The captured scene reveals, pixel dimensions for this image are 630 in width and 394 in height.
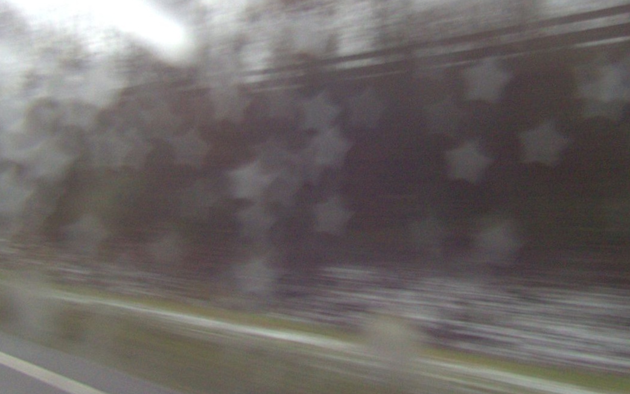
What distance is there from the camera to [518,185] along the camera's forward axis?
35.5 ft

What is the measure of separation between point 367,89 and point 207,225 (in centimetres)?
517

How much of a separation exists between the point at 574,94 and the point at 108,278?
10446 mm

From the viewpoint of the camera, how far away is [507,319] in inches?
333

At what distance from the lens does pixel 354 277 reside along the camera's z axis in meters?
10.7

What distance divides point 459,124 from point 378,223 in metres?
2.24

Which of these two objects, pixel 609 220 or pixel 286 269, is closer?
pixel 609 220

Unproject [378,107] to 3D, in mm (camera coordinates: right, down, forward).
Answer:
(1245, -1700, 11905)

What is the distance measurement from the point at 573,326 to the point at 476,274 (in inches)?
79.5

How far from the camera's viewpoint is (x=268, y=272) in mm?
11873

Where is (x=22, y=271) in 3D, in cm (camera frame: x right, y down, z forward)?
(-791, 195, 1592)

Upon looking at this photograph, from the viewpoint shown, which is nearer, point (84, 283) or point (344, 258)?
point (344, 258)

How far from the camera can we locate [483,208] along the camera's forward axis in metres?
10.9

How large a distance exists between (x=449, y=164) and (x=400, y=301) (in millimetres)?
3031

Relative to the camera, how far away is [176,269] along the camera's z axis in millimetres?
13183

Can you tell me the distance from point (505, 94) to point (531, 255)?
2.83 metres

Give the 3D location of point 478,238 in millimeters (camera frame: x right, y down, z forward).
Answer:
(2825, 702, 10537)

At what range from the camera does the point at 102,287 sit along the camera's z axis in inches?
533

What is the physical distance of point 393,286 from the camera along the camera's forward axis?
997 centimetres

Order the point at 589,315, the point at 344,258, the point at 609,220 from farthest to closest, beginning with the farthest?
the point at 344,258 → the point at 609,220 → the point at 589,315

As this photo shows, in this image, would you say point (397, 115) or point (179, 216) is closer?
point (397, 115)

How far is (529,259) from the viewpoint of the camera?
934 cm

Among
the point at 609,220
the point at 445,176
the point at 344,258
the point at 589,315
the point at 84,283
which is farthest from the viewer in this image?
the point at 84,283
